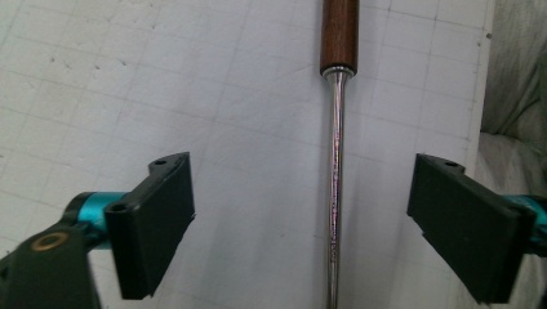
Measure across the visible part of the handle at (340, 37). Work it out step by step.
Actual size ≈ 1.6 cm
Endpoints: (321, 37), (358, 37)
Apparent size = 358 − 321 = 37 px
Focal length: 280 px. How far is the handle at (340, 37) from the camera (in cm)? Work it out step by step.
Depth = focal length × actual size ÷ apparent size = 280 × 1.6 ÷ 37 = 12.1 cm
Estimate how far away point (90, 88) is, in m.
0.141
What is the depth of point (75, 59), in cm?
14.5
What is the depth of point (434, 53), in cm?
13.8
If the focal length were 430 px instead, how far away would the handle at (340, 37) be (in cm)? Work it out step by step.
Depth = focal length × actual size ÷ apparent size = 430 × 1.6 ÷ 37 = 18.6 cm
